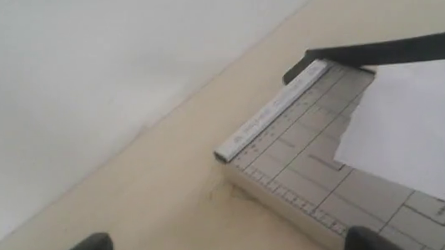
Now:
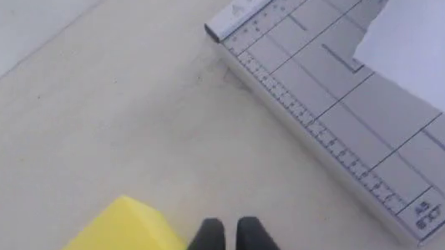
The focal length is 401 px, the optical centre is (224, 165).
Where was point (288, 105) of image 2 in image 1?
[291, 200]
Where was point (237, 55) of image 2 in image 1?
[243, 170]
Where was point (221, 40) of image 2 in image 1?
[228, 161]
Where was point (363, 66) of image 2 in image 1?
[344, 165]
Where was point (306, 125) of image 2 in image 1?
[310, 214]
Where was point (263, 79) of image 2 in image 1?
[267, 184]
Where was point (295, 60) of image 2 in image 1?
[290, 168]
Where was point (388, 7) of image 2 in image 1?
[352, 124]
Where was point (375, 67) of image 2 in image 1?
[353, 164]
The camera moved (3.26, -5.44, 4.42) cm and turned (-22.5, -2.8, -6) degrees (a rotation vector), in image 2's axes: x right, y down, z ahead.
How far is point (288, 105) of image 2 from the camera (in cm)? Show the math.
Match in image 1: (291, 200)
Lens distortion: small
With the camera's turn undone = (291, 200) rotated by (22.5, 2.8, 6) degrees = (319, 47)
Disparity in y = 47 - 105 = -58 px
Pixels from centre = 47 - 165 = -118 px
Depth = (focal length * move down - pixels from centre * move ahead) / disparity = (401 * (-5.44) - (-118) * 4.42) / (-58) = (-2181.44 - (-521.56)) / (-58) = -1659.88 / (-58) = 28.6 cm
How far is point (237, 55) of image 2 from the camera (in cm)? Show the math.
Match in image 1: (243, 170)
Lens distortion: small
With the camera's turn undone = (243, 170) rotated by (22.5, 2.8, 6) degrees = (273, 8)
Disparity in y = 8 - 55 = -47 px
Pixels from centre = 8 - 165 = -157 px
Depth = (focal length * move down - pixels from centre * move ahead) / disparity = (401 * (-5.44) - (-157) * 4.42) / (-47) = (-2181.44 - (-693.94)) / (-47) = -1487.5 / (-47) = 31.6 cm
